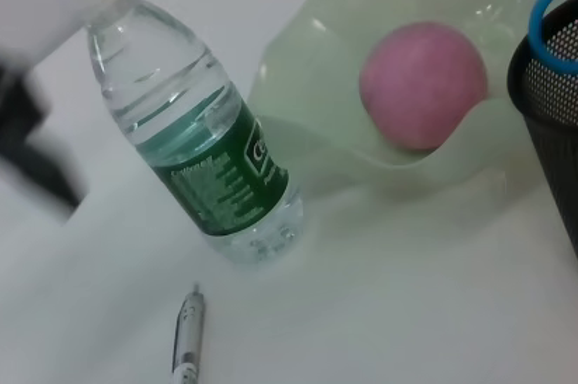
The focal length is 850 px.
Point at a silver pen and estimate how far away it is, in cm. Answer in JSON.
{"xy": [191, 320], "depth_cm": 45.4}
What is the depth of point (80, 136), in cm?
68.9
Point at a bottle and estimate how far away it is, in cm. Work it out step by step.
Pixel: (176, 103)
Edge pixels: (129, 141), (224, 71)
Size in the image = √((224 − 129)² + (141 − 71)²) = 118 px
True size ≈ 5.8 cm
Distance = focal length × true size ÷ size in the image = 850 × 5.8 ÷ 118 = 41.8 cm
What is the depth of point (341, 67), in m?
0.51
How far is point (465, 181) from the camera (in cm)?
43.3
